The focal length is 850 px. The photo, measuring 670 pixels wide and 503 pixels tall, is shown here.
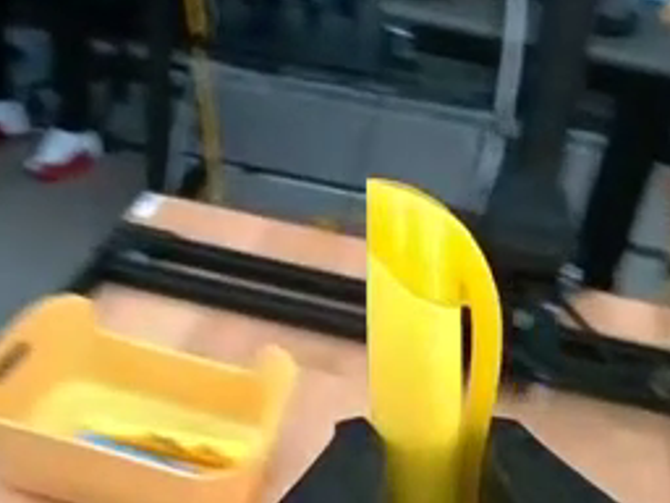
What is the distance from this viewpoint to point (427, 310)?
9.8cm

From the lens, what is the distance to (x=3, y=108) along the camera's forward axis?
2.816 metres

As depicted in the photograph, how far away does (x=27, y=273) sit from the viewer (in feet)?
7.210

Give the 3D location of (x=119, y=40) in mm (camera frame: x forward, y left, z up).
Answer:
(2792, 691, 671)

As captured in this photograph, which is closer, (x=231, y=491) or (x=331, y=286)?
(x=231, y=491)

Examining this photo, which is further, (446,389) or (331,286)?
(331,286)

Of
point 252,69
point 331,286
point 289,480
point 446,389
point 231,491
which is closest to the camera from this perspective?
point 446,389

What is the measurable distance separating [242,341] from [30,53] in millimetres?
2619

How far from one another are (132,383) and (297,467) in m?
0.147

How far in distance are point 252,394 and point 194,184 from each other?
6.682 ft

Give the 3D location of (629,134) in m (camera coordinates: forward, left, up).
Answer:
(1.137, -0.394, 0.154)

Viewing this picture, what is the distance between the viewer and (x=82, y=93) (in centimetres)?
264.0

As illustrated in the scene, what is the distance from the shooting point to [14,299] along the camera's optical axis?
2092mm

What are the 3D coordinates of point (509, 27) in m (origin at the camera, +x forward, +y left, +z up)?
(1.137, -0.230, 0.293)

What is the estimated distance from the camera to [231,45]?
11.610ft

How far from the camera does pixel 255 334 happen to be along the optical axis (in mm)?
750

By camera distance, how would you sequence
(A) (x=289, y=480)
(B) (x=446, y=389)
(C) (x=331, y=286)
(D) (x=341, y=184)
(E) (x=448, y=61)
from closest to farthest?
(B) (x=446, y=389) → (A) (x=289, y=480) → (C) (x=331, y=286) → (E) (x=448, y=61) → (D) (x=341, y=184)

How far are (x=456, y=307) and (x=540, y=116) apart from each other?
586 millimetres

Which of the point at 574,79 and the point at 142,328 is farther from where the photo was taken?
the point at 142,328

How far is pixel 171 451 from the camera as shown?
603 millimetres

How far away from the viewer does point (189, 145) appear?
2605 millimetres

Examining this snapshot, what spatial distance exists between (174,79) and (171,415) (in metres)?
1.722
